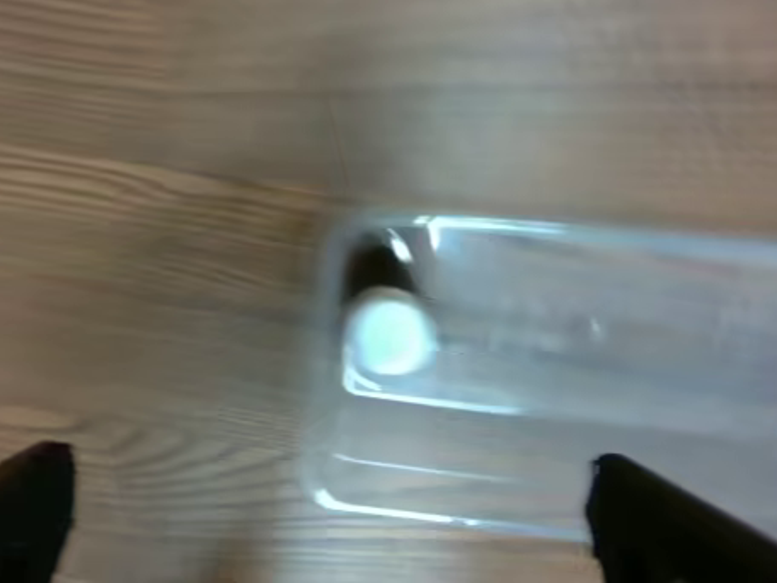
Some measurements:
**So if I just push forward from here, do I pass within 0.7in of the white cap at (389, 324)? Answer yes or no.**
no

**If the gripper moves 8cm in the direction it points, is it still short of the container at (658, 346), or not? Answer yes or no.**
yes

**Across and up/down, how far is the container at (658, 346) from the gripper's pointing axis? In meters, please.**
0.189 right, then 0.102 down

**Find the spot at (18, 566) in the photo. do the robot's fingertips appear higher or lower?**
higher

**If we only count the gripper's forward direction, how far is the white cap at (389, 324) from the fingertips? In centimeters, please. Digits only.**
10.3

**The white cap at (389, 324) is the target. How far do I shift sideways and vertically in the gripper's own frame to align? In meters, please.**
0.022 right, then 0.032 down

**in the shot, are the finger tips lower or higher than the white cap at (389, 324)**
lower

